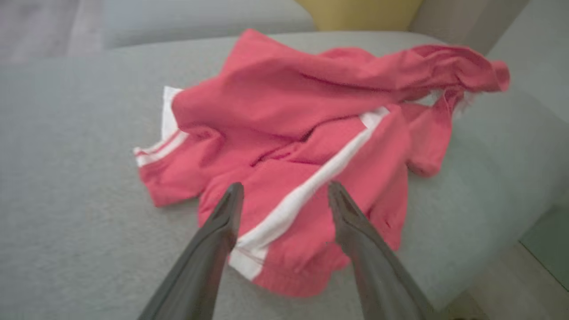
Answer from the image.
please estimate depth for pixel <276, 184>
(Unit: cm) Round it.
That's 16 centimetres.

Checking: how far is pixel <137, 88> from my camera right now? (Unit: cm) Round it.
About 25 centimetres.

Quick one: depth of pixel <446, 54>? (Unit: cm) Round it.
Estimated at 23 centimetres.

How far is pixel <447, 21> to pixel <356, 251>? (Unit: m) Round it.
Roughly 0.88 metres.

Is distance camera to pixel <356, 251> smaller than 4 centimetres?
Nope.

